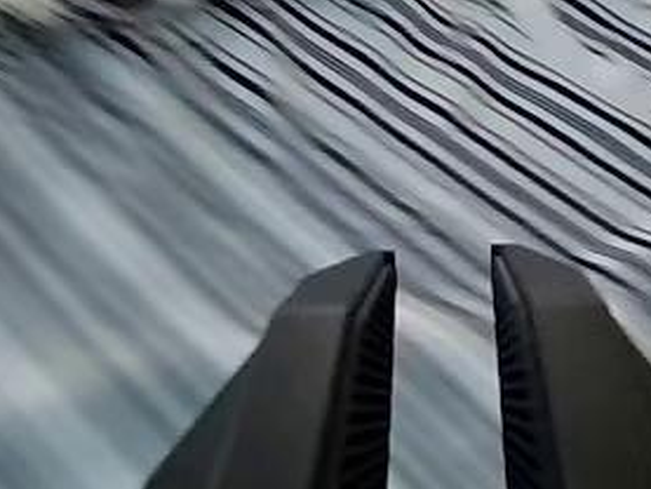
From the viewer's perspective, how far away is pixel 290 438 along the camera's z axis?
0.219 feet

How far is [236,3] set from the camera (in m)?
0.27

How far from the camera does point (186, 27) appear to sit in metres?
0.26

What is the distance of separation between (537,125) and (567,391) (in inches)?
6.81

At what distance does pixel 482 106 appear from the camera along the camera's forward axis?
23.1 cm

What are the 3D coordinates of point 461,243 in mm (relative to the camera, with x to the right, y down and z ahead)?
(38, 0, 200)

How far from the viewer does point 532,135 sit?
0.728ft

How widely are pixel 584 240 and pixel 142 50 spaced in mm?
164

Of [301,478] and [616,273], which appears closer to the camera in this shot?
[301,478]

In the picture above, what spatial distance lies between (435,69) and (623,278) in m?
0.10

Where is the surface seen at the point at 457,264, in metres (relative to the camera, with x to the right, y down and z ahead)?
(0.036, 0.006, 0.195)

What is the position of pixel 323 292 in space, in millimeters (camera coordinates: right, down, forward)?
(0, 6, 86)

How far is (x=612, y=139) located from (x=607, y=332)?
16.3 centimetres

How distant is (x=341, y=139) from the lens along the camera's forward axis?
8.98 inches

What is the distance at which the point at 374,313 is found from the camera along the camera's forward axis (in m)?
0.08

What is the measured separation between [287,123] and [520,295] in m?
0.17

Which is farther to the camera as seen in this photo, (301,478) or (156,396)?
(156,396)

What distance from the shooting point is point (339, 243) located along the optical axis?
0.20 meters

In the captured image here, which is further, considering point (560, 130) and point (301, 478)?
point (560, 130)

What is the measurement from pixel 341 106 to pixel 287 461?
0.602ft

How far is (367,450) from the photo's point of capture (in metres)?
0.07
